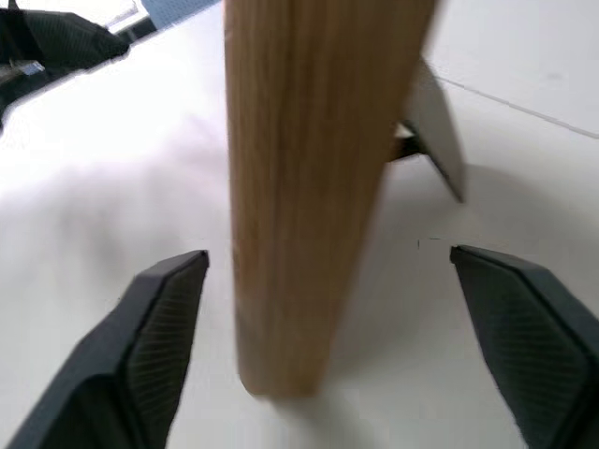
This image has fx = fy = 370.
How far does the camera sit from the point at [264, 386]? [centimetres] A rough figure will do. It's about 12 centimetres away.
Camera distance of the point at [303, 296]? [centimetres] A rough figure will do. Looks like 9 centimetres.
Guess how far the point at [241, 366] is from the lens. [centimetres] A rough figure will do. The camera is 12 centimetres from the point at [241, 366].
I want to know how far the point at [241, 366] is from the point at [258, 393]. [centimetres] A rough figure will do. Around 1 centimetre.
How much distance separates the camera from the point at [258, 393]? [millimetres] Looks like 119 millimetres.
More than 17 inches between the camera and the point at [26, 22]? No.
